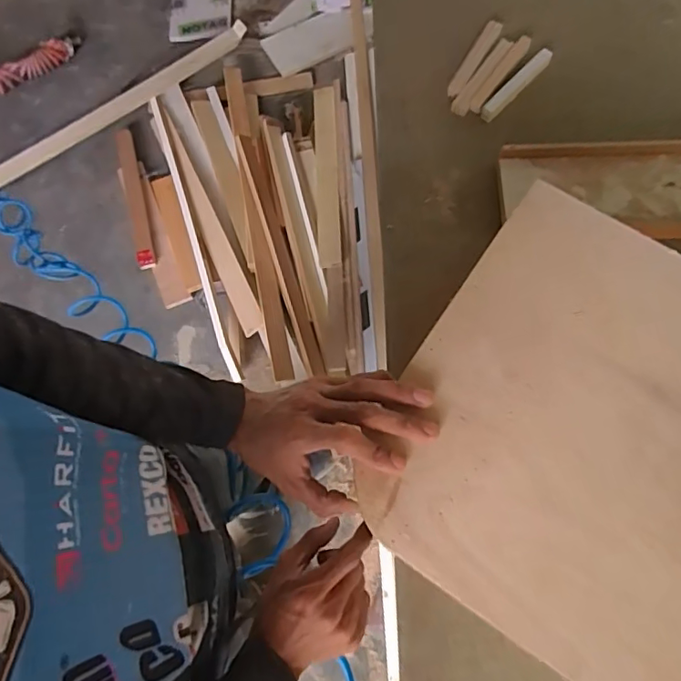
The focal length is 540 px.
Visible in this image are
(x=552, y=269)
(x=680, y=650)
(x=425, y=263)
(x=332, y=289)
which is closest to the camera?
(x=680, y=650)

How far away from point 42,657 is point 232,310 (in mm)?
1183

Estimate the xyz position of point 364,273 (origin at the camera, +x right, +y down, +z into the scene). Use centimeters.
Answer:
(5.9, -16.4, 134.0)

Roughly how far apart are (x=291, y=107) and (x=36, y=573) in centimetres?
152.2

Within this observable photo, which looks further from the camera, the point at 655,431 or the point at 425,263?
the point at 425,263

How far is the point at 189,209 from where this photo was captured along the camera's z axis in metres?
1.546

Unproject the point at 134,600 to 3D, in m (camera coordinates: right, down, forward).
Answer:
(-0.140, 0.177, 0.364)

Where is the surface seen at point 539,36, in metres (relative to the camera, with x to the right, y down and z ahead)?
(0.255, -0.390, 0.699)

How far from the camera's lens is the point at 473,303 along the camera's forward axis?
44.1 cm

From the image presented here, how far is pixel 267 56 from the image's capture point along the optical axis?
1.680 metres

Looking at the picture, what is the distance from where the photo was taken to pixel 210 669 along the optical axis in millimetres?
435

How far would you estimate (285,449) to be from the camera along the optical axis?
0.411m

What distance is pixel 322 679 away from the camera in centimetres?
114.8

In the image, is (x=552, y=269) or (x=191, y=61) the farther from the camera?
(x=191, y=61)

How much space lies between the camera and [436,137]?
0.676 meters

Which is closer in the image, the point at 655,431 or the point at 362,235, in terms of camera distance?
the point at 655,431

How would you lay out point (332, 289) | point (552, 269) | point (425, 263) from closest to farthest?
point (552, 269)
point (425, 263)
point (332, 289)

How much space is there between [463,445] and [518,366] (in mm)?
79

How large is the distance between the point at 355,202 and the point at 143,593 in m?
1.161

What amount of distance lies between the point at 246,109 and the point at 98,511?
1.481m

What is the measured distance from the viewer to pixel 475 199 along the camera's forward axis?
634mm

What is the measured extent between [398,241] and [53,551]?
0.462 m

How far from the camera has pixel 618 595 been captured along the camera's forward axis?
0.365 meters
